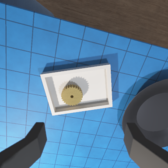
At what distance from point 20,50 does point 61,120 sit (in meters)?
0.20

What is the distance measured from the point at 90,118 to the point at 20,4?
0.38 meters

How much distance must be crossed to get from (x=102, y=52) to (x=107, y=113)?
6.53 inches

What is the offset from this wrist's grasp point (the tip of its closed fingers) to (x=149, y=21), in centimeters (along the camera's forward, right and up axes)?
(74.6, 46.6, 49.0)

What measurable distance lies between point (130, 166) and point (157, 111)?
0.24 metres

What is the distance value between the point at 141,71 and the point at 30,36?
262 millimetres

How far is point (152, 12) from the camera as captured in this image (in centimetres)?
83.0

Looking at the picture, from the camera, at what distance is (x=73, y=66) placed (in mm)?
275

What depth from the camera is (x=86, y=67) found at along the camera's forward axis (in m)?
0.27

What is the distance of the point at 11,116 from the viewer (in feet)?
1.05

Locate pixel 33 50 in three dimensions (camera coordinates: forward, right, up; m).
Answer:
(0.258, -0.108, 0.071)

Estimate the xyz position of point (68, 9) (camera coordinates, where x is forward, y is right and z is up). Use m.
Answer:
(0.800, -0.107, 0.499)

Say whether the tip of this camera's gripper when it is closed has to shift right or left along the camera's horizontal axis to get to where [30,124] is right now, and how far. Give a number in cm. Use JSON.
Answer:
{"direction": "left", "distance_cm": 14.9}

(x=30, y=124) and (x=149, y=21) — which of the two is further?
(x=149, y=21)

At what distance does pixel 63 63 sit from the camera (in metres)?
0.27

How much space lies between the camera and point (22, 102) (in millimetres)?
306

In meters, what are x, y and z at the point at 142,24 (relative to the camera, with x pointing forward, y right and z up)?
(0.856, 0.422, 0.431)

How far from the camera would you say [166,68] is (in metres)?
0.29

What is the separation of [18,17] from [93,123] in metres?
0.31

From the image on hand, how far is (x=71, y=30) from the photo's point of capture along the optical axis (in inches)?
9.65

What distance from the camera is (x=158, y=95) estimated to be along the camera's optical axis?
312 millimetres
